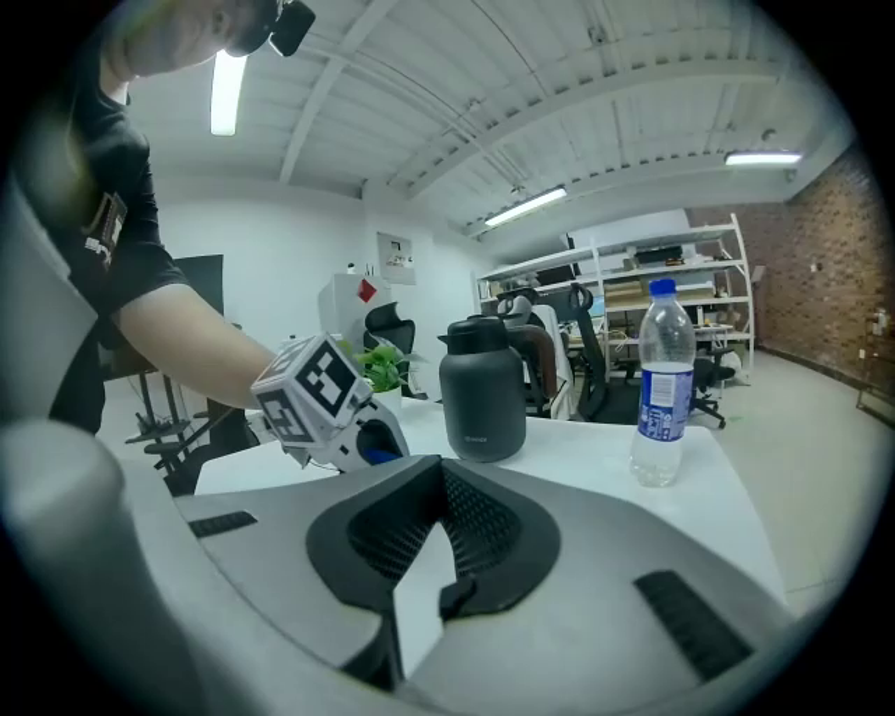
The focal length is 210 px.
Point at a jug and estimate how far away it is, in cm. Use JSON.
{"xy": [481, 389], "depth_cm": 28.0}
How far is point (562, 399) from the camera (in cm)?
127.0
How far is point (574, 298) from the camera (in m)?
1.16
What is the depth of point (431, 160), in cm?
187.7
